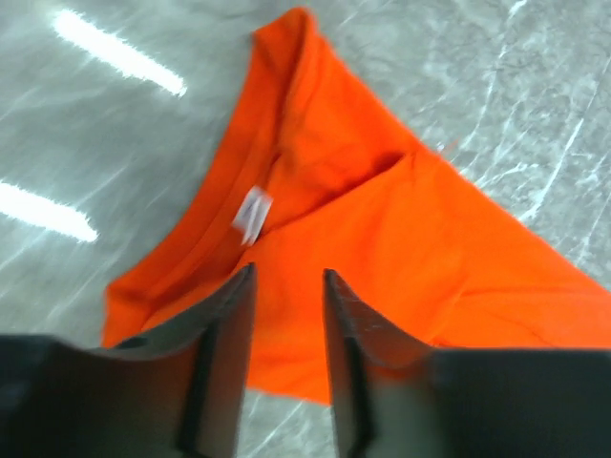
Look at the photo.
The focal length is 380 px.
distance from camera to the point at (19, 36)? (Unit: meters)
roughly 0.173 m

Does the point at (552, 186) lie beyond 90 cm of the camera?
no

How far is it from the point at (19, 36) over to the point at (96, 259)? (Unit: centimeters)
roughly 11.7 cm

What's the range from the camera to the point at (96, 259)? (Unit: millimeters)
roughly 217 mm

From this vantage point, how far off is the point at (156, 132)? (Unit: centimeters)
roughly 20.9 cm

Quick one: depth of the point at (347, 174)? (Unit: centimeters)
roughly 25.5 cm

